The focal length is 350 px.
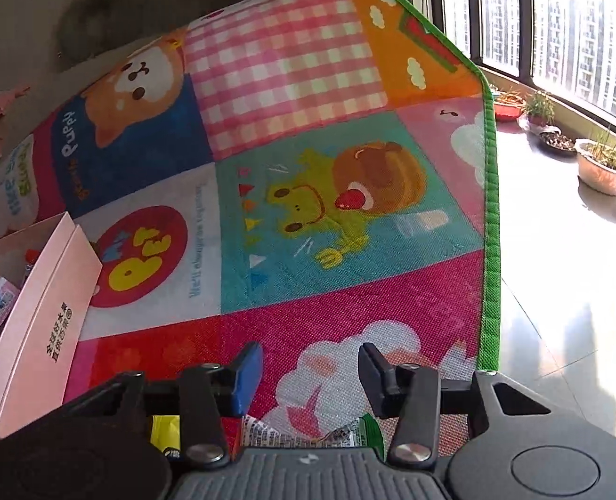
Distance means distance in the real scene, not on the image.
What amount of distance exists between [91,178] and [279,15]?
0.283 meters

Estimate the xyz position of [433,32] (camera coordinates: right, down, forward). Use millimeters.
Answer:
(148, -262, 343)

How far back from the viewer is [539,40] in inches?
64.75

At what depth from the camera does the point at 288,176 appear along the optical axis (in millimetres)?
327

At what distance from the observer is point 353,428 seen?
154mm

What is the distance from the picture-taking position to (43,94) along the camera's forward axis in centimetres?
79.1

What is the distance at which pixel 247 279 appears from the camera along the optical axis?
25.0cm

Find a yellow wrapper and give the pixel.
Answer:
(165, 433)

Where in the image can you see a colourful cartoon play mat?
(304, 184)

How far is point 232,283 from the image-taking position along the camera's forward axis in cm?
24.9

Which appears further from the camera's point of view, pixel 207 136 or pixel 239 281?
pixel 207 136

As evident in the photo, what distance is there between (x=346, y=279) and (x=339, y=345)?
5.3 centimetres

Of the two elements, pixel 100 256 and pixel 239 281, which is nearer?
pixel 239 281

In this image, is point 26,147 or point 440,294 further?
point 26,147

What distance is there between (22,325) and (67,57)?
3.748 ft

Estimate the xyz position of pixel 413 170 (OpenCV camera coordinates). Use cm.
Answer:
(9.4, -7.2, 30.1)

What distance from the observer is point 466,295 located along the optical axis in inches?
8.17

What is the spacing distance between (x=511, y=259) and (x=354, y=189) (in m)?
0.878

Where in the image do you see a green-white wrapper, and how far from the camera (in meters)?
(351, 433), 0.151 meters

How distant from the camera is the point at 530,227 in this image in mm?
1052
